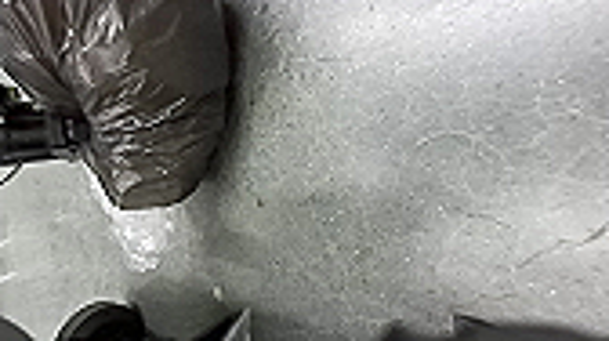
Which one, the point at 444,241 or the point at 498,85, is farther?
the point at 444,241

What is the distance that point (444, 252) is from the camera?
29.6 cm

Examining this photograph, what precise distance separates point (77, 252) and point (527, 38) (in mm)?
938

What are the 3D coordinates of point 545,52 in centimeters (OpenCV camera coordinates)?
(17.8, -8.7, 24.0)

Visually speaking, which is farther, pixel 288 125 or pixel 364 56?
pixel 288 125

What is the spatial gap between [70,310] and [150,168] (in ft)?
2.404

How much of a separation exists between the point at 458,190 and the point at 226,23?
34.0cm

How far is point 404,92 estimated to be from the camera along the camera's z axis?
302 mm

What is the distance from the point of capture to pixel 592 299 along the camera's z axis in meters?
0.239

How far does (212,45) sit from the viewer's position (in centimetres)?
36.2

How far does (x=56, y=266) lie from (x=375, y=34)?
100.3 cm

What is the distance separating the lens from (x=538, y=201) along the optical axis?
0.827 ft

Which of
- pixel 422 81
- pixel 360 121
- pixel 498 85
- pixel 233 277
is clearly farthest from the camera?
pixel 233 277

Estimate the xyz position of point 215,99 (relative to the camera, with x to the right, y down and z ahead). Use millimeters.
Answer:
(-103, -84, 383)

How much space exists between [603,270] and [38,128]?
0.615 meters

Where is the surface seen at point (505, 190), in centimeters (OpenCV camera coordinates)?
(16.3, 1.6, 26.4)

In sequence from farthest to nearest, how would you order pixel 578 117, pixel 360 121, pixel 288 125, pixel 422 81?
pixel 288 125, pixel 360 121, pixel 422 81, pixel 578 117

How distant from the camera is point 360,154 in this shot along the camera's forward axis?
33.3cm

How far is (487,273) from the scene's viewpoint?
278 millimetres

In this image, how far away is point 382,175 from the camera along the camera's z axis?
322mm

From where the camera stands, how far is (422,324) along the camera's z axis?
31.4 cm

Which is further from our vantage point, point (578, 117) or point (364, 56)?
point (364, 56)

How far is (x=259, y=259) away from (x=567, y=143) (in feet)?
1.126
